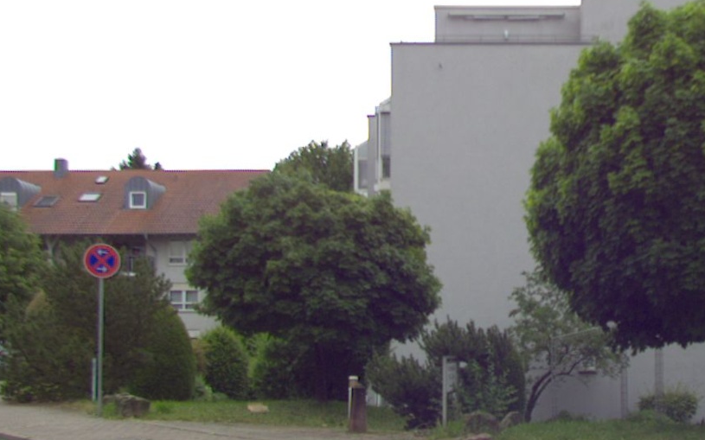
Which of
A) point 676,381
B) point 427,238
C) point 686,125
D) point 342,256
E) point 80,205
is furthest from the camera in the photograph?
point 80,205

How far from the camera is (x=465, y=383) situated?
11.2 meters

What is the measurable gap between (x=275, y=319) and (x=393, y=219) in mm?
3150

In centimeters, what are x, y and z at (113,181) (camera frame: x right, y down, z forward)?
(-1537, -220, 6079)

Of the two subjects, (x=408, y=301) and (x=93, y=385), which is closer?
(x=408, y=301)

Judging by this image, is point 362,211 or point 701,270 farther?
point 362,211

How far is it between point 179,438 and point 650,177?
727cm

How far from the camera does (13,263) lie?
36.5 meters

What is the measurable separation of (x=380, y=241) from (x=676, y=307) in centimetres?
802

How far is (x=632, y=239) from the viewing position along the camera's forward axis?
1036 centimetres

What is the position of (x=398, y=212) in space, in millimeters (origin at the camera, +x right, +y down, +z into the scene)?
(1004, -162, 18494)

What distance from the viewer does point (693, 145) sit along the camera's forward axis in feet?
31.6

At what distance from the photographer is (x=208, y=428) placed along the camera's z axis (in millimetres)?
13369

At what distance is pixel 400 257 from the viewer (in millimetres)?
17619

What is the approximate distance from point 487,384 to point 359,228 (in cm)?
661

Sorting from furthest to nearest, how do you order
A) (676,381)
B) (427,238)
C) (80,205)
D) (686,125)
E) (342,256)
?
(80,205)
(676,381)
(427,238)
(342,256)
(686,125)

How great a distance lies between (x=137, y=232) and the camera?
54.0 meters

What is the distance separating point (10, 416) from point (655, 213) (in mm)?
11861

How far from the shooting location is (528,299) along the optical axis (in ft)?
77.3

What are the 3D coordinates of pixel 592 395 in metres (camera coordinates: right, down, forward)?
(7.55, 5.33, 26.07)

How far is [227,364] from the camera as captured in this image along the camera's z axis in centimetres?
3283

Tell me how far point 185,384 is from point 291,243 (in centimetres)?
986

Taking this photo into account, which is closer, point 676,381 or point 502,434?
point 502,434
